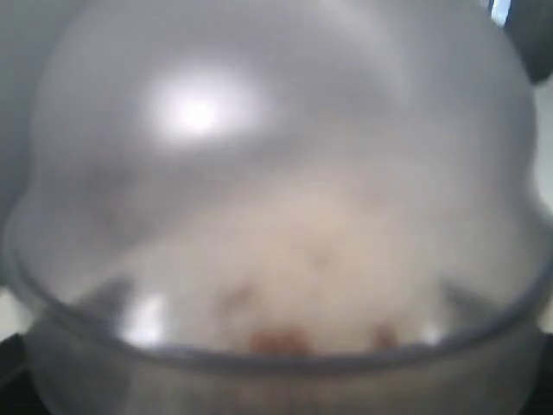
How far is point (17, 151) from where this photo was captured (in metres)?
0.699

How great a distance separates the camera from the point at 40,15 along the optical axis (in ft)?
2.103

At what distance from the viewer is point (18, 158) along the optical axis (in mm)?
704

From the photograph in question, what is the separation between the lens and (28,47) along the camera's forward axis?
2.135 feet
